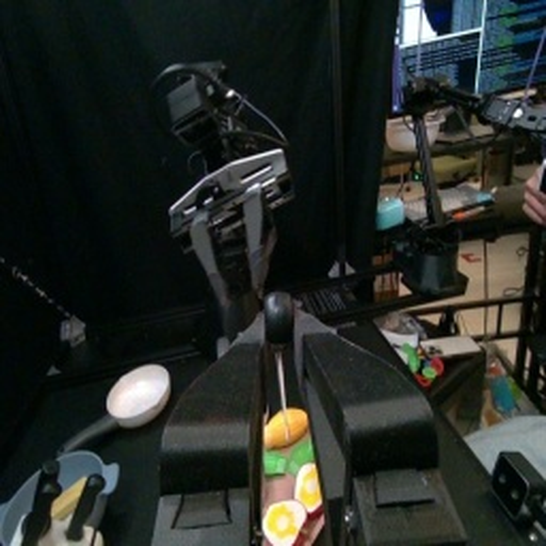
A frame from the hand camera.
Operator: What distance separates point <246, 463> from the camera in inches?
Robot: Looks like 2.8 inches.
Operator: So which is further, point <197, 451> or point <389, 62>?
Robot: Point <389, 62>, it's more distant.
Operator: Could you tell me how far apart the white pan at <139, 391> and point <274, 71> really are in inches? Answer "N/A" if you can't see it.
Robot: It's about 23.0 inches.
